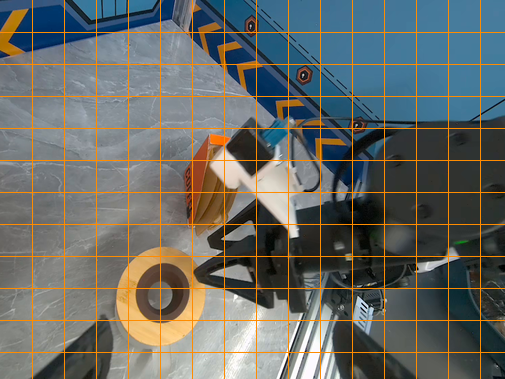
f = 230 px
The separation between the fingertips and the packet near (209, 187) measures 12 inches.
